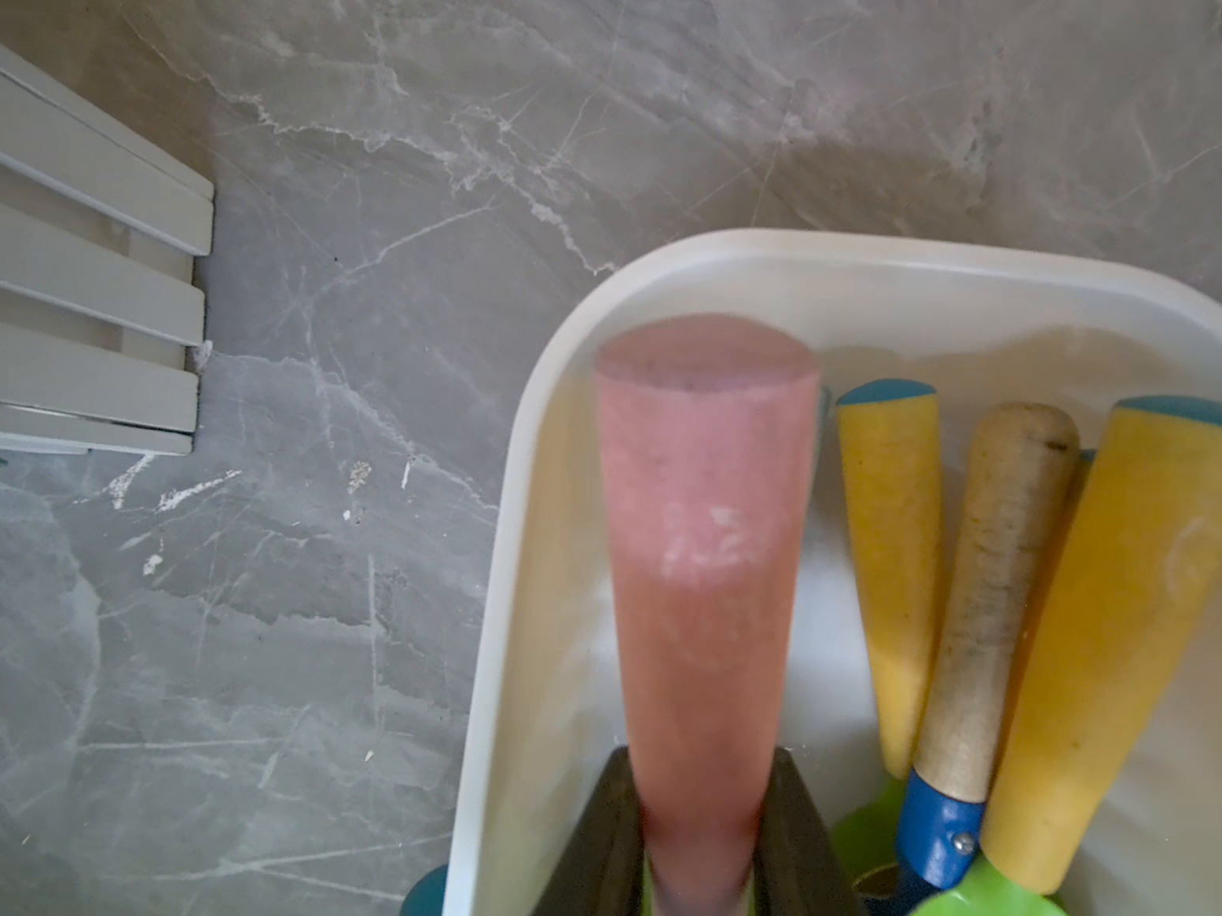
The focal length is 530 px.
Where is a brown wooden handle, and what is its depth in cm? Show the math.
Position in the image: (1022, 456)
Endpoints: (934, 787), (1037, 404)
Size in pixels = √((1037 − 934)² + (787 − 404)²) = 397 px
Actual size ≈ 8.8 cm
Distance from the camera = focal length × actual size ÷ size in pixels = 530 × 8.8 ÷ 397 = 11.7 cm
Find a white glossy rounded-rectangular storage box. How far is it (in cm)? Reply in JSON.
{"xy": [1211, 859], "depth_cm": 11.0}
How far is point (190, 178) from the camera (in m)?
0.179
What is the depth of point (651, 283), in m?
0.111
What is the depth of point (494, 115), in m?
0.186
